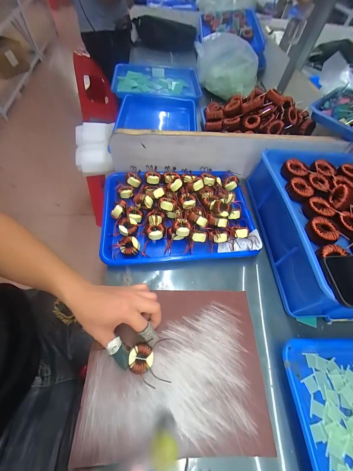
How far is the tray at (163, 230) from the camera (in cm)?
46.7
